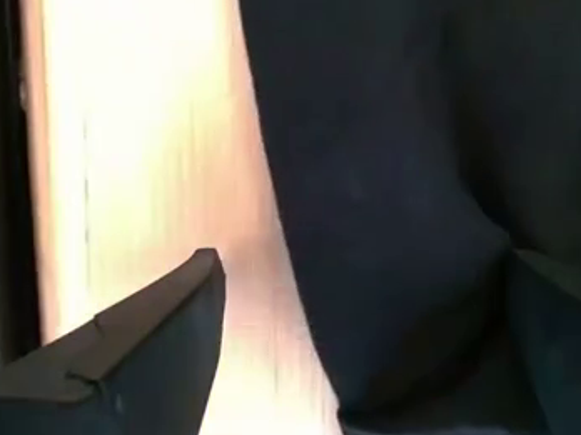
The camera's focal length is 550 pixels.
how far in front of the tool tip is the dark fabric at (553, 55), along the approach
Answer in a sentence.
Ignoring sideways offset, the dark fabric at (553, 55) is ahead of the fingertips along the gripper's pointing direction by 0.011 meters.
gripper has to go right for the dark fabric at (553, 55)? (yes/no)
yes
